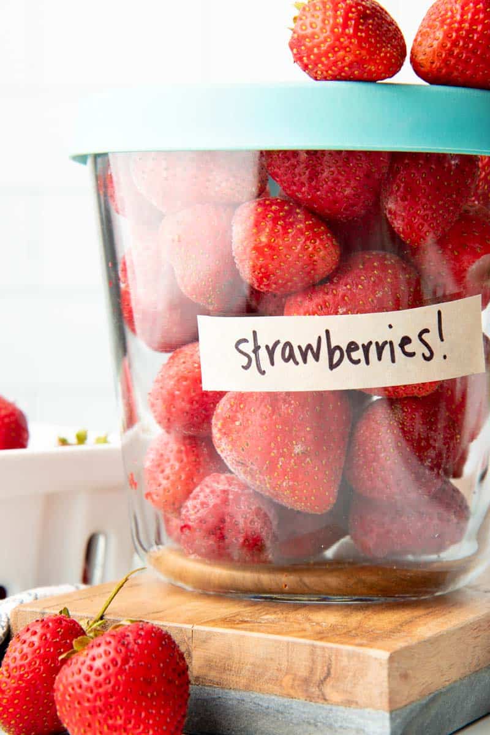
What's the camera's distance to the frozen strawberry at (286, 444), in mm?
Maybe 385 millimetres.
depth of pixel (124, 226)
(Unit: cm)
Roughly 42.0 centimetres.
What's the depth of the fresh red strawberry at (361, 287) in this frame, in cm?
Somewhere near 38.3 centimetres.
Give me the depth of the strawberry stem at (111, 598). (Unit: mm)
The camera is 366 millimetres from the strawberry stem at (111, 598).
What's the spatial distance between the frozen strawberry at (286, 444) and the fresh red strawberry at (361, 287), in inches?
roughly 1.8 inches
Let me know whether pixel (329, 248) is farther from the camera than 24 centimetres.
yep
